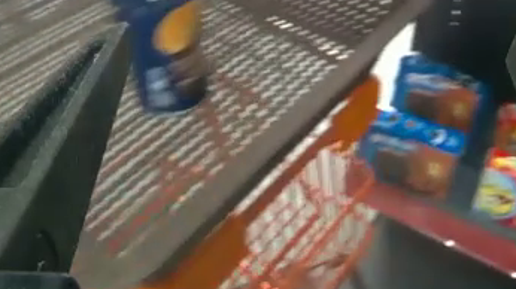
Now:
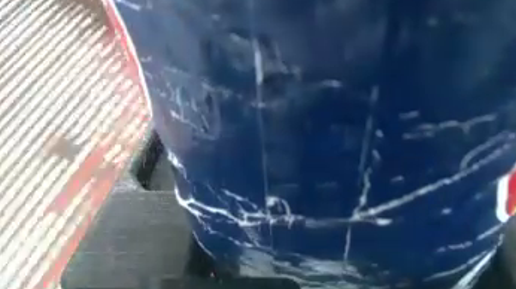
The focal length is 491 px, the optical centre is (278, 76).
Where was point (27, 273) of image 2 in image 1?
hidden
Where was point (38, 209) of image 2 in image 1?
hidden
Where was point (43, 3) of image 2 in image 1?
out of view
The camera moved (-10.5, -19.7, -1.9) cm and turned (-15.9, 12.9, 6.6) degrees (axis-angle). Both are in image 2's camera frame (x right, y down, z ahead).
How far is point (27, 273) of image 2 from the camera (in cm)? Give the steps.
Same point in image 1: hidden, so can't triangulate
Depth ~ 40.2 cm
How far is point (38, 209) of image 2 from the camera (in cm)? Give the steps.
Same point in image 1: hidden, so can't triangulate
Depth ~ 42.5 cm
